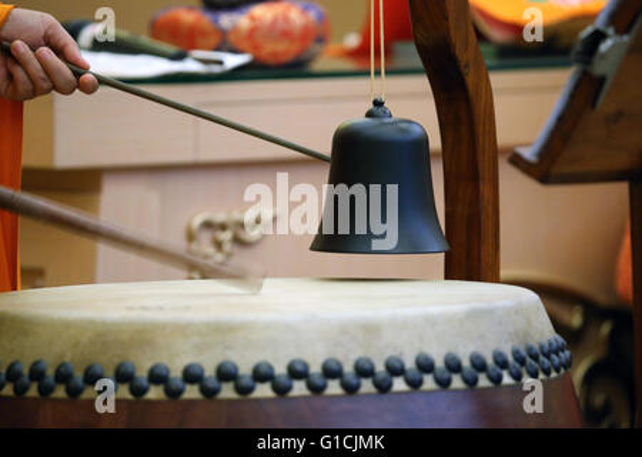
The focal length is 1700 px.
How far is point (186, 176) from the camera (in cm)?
314.4
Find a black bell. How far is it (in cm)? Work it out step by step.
Location: (380, 189)
Edges: (378, 99), (380, 253)
Apparent span = sqrt((380 - 378)^2 + (253 - 99)^2) = 154 px
True span: about 19.5 cm
Depth = focal length * true span / apparent span = 1700 * 19.5 / 154 = 215.3 cm
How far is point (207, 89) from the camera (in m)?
3.158
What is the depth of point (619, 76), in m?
2.435
